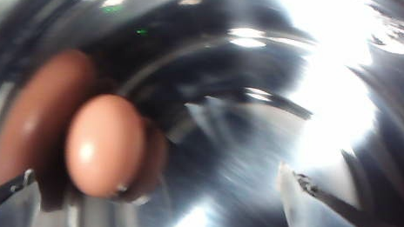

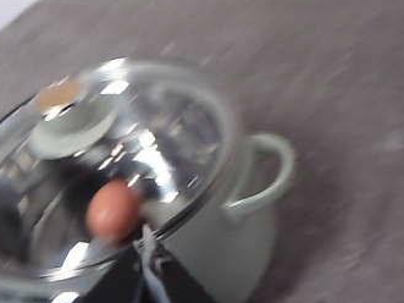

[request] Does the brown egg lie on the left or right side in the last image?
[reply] Left
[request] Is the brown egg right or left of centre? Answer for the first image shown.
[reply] Left
